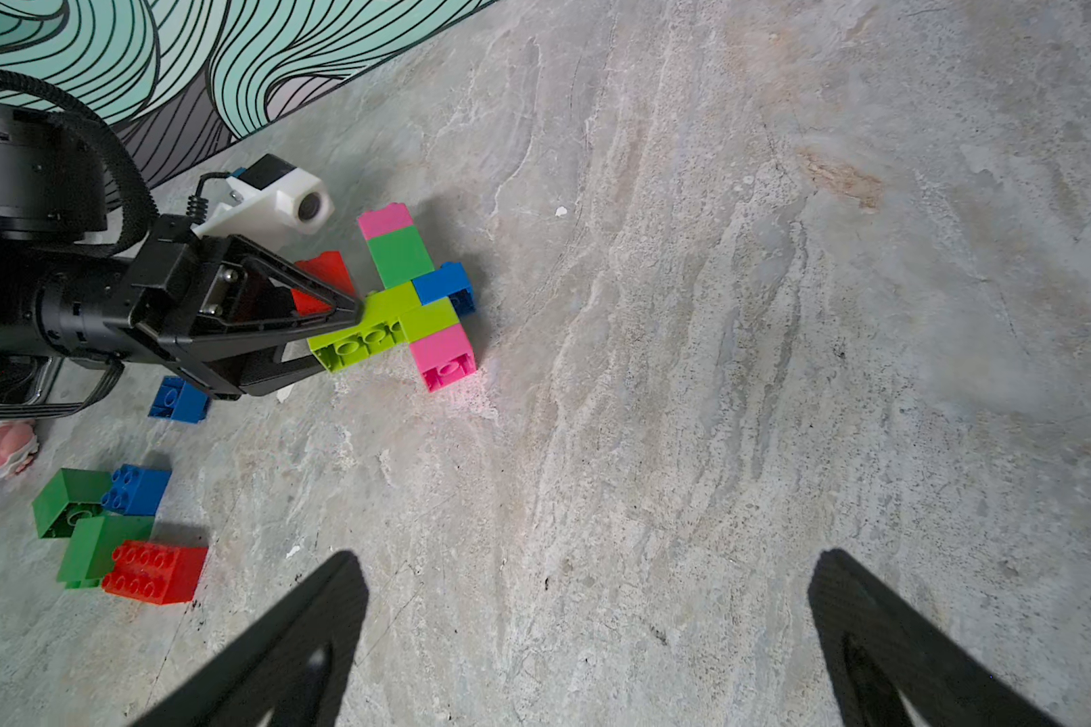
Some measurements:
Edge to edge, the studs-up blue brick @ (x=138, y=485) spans 37 millimetres.
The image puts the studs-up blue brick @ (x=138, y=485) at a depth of 340 millimetres.
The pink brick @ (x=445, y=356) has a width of 32 millimetres.
